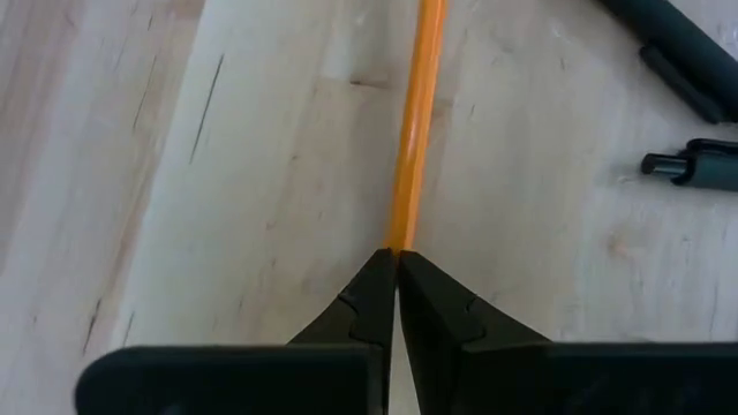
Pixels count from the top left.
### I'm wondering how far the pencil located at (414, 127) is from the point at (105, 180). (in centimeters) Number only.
9.8

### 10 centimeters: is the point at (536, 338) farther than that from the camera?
no

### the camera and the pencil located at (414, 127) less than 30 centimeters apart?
yes

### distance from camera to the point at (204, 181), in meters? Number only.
0.115

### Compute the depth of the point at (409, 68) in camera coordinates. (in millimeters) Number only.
114

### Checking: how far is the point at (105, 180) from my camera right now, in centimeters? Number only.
11.8

